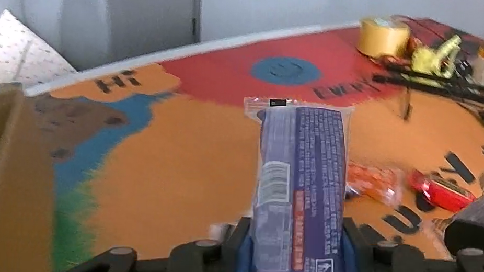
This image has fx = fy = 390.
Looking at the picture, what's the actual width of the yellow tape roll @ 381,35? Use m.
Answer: 0.075
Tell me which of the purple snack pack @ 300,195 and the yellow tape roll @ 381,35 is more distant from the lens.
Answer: yellow tape roll
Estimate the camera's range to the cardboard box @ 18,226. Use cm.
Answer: 16.4
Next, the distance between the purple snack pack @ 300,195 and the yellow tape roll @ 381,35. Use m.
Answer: 0.485
